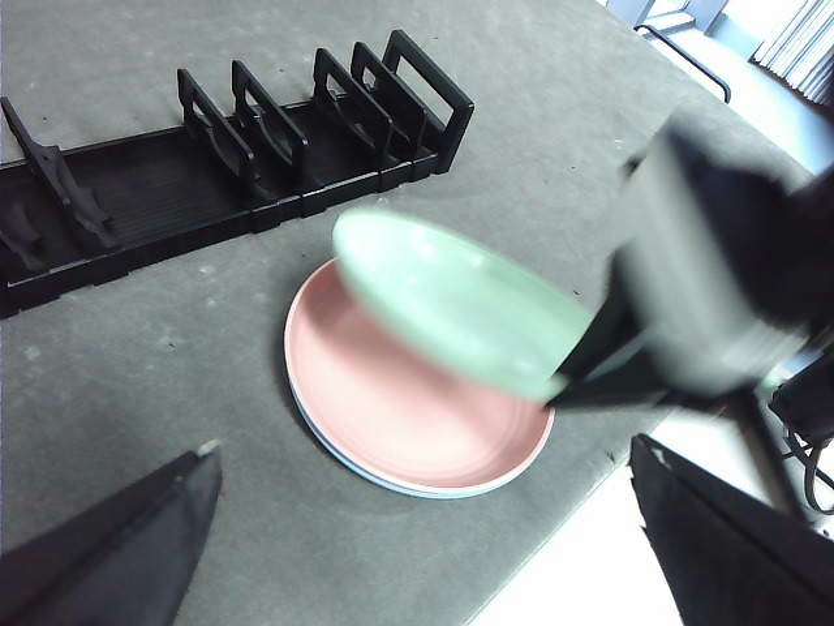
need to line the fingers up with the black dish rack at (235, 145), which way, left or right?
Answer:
Left, I think.
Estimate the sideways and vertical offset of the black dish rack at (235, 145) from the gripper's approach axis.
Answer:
It's 0.141 m left and 0.034 m up.
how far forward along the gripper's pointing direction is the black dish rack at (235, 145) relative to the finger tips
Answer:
Something like 0.343 m.
